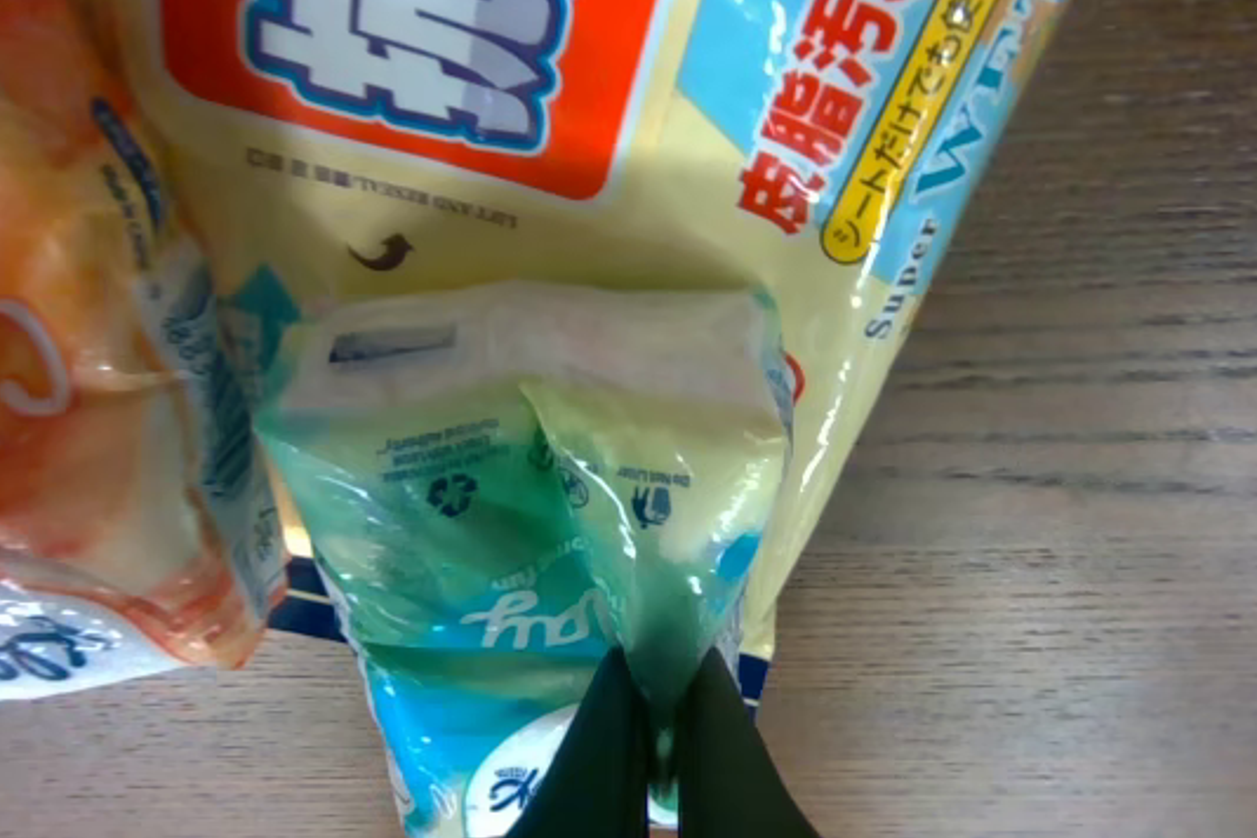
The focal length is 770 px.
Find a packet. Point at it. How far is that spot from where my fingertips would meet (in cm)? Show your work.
Where the fingertips would meet: pixel (663, 689), depth: about 9.5 cm
Packet: pixel (100, 537), depth: about 7.3 cm
Forward = object depth - fingertip depth = 7.3 - 9.5 = -2.2 cm
Right of the fingertips: about -5.4 cm
Down from the fingertips: about -2.2 cm
Distance = sqrt(forward^2 + right^2 + down^2) = sqrt((-2.2)^2 + (-5.4)^2 + (-2.2)^2) = 6.2 cm
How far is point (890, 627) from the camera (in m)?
0.136
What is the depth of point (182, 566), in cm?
7.8
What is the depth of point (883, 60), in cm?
6.8
